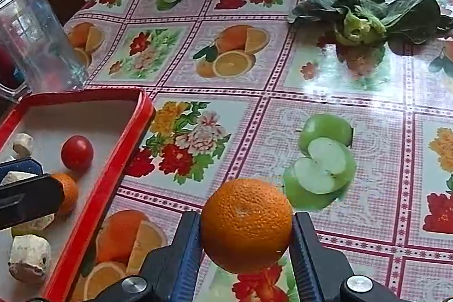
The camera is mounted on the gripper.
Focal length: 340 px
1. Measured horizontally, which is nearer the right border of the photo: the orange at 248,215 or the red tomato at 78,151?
The orange.
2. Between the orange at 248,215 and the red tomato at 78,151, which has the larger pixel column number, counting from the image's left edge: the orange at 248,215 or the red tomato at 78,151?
The orange.
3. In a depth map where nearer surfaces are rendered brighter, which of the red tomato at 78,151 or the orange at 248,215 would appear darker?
The red tomato.
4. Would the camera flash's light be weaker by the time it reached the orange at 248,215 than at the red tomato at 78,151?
No.
